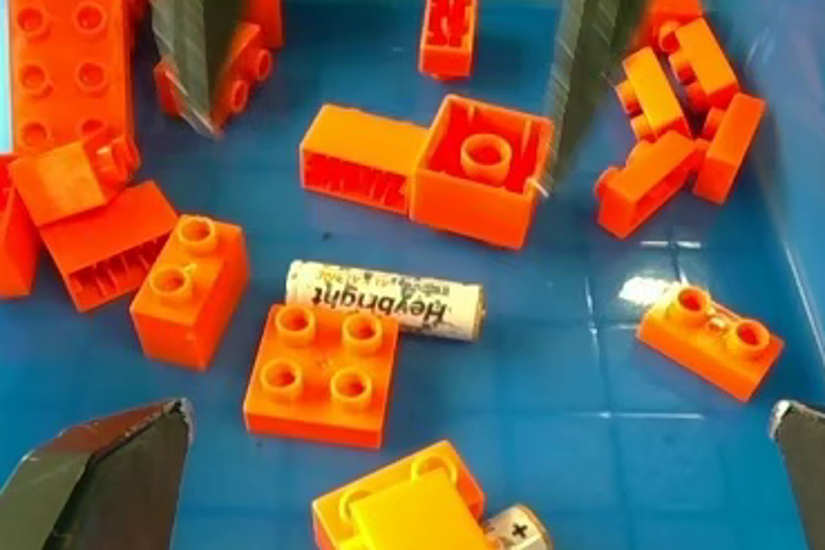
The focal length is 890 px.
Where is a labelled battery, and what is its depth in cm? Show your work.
Location: (428, 307)
Edge pixels: (288, 286), (485, 314)
Apparent size = sqrt((485 - 288)^2 + (314 - 286)^2) = 199 px
True size: about 4.7 cm
Distance from the camera = focal length * true size / apparent size = 890 * 4.7 / 199 = 21.0 cm
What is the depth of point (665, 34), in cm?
27.2
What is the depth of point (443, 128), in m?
0.229
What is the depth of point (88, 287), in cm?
21.3
